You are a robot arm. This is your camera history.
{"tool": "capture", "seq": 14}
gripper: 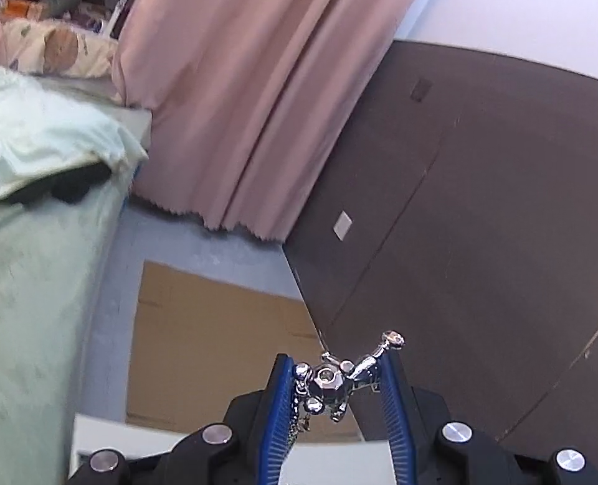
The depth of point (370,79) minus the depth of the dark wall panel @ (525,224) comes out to 34.8 inches.
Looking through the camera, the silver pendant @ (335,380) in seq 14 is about 4.4 inches away.
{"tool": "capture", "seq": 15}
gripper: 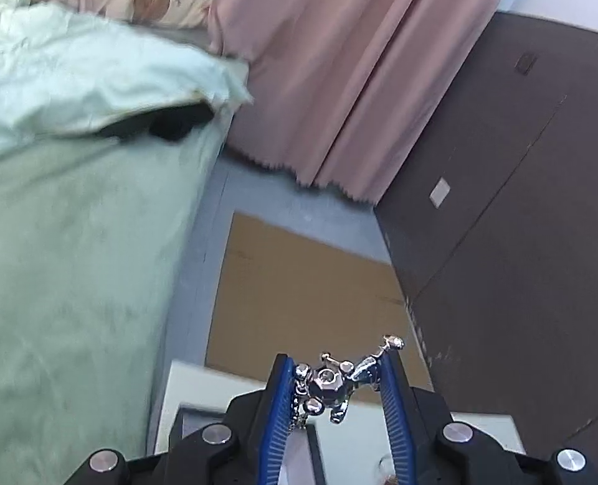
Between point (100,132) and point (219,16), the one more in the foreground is point (100,132).
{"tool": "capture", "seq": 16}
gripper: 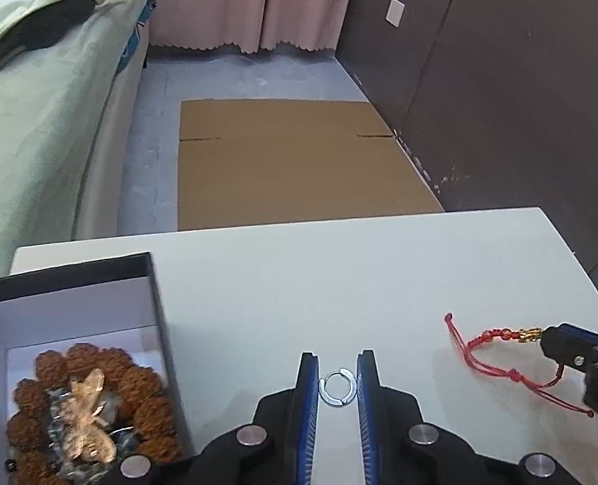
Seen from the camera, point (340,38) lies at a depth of 61.8 inches.
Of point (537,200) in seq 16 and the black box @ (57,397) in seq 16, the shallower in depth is the black box @ (57,397) in seq 16.
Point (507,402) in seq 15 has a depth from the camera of 31.9 inches.
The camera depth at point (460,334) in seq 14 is 35.0 inches.
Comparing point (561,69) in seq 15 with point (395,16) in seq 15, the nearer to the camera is point (561,69) in seq 15.
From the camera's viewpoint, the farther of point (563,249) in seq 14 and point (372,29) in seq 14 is point (372,29) in seq 14.
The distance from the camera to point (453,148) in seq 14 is 43.4 inches.
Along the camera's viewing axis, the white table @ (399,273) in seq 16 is 9.8 inches out.
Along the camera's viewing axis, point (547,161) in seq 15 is 36.6 inches out.
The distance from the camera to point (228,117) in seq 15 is 37.5 inches.
